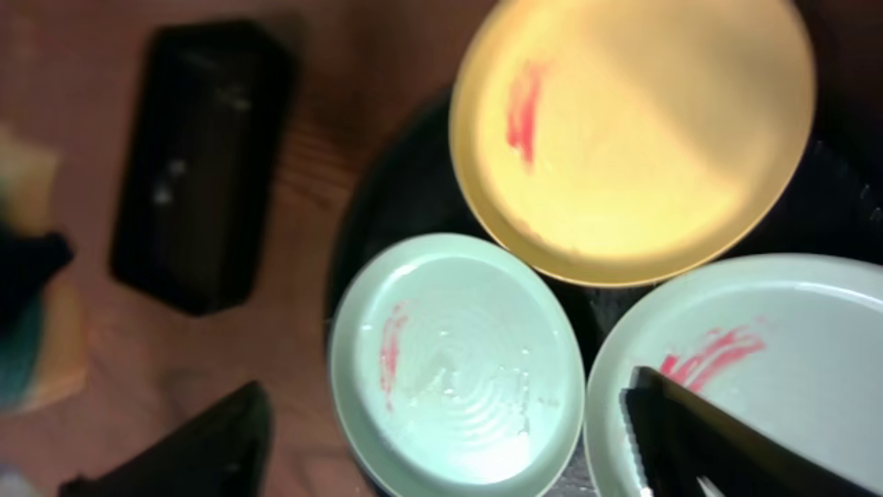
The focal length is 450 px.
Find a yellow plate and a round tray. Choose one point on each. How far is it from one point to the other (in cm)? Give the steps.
Yellow plate: at (635, 124), depth ≈ 25.0 cm
Round tray: at (380, 207), depth ≈ 34.7 cm
Gap in the image plane ≈ 16.0 cm
Depth gap = 34.7 − 25.0 = 9.7 cm
Straight-line distance = √(gap in the image plane² + depth gap²) = √(16.0² + 9.7²) = 18.7 cm
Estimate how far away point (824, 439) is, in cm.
21.2
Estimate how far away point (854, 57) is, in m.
0.219
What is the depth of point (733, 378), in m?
0.230
